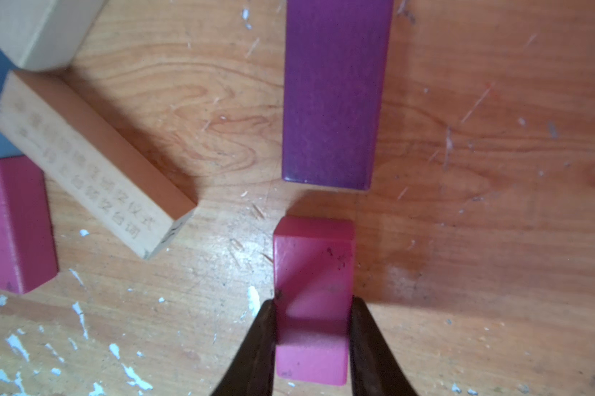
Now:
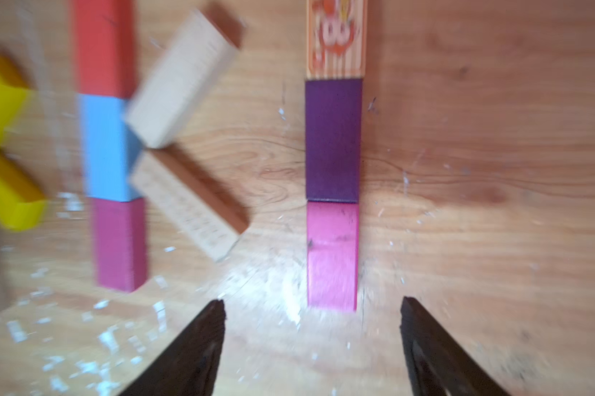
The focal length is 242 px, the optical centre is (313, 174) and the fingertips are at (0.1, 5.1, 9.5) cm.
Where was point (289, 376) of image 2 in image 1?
out of view
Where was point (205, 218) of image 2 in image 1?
[120, 191]
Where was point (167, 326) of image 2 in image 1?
[91, 334]
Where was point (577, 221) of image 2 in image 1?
out of view
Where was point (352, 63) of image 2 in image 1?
out of view
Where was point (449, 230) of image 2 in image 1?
[508, 226]
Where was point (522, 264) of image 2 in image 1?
out of view
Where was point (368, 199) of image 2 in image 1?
[385, 171]
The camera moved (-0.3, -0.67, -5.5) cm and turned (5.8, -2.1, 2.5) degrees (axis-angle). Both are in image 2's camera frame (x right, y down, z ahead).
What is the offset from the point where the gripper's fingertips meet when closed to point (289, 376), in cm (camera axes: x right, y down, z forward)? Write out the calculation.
In image 1: out of view, so can't triangulate
Depth: about 17.2 cm
Right of the camera: about -1.7 cm
Down from the camera: about 13.4 cm
Offset = (right, down, depth) - fingertips = (-1.7, 13.4, 17.2) - (0.1, 5.1, 9.5) = (-1.8, 8.3, 7.7) cm
Would closing now pinch that exact spot? no
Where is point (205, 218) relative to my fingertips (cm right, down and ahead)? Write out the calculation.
In image 1: (120, 191)
Lens distortion: small
Without the rotation = (120, 191) rotated by (-5.8, 2.1, -2.5) degrees = (133, 223)
Shift in x = 133 - 205 = -72 px
Pixels from centre = 133 - 313 = -180 px
Depth = (focal length * move right - pixels from centre * move ahead) / shift = (242 * (-0.3) - (-180) * (-5.5)) / (-72) = (-72.6 - 990) / (-72) = -1062.6 / (-72) = 14.8 cm
Right of the camera: about -6.6 cm
Down from the camera: about 2.5 cm
Offset = (right, down, depth) - fingertips = (-6.6, 2.5, 14.8) - (0.1, 5.1, 9.5) = (-6.7, -2.6, 5.3) cm
Would closing now pinch that exact spot? no
